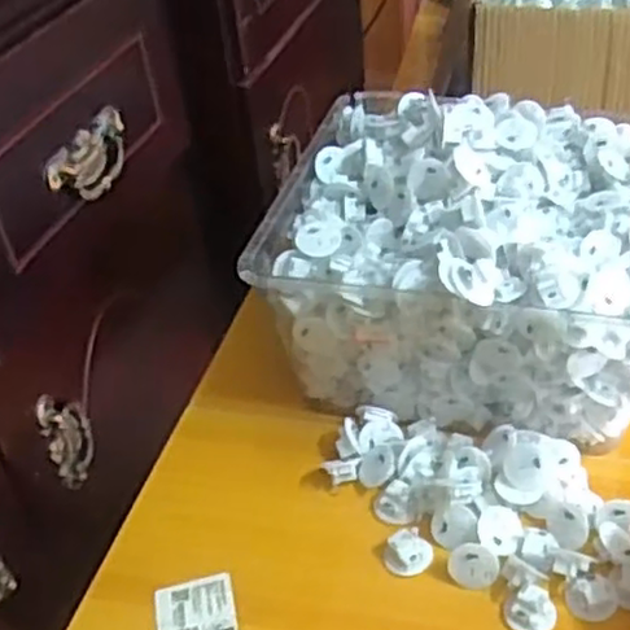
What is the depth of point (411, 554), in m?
0.576
